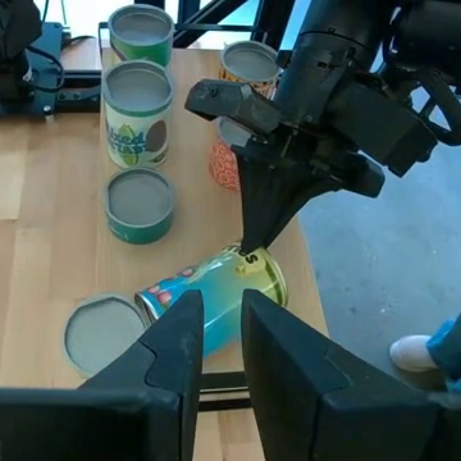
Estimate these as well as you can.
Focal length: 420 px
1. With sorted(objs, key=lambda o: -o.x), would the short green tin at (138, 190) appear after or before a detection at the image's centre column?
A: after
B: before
A
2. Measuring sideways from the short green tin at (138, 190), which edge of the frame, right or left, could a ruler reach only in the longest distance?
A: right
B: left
A
